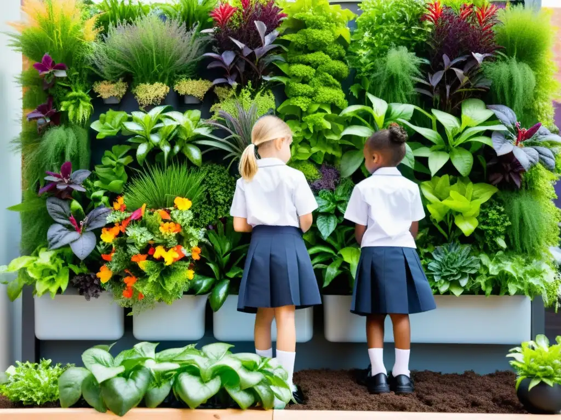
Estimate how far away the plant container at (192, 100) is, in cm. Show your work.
Edge pixels: (184, 100), (201, 100)
Actual size ≈ 10.9 cm
Size in the image = 201 - 184 = 17 px
Focal length ≈ 520 px
Distance from the camera = focal length · actual size / size in the image = 520 · 10.9 / 17 = 333.4 cm
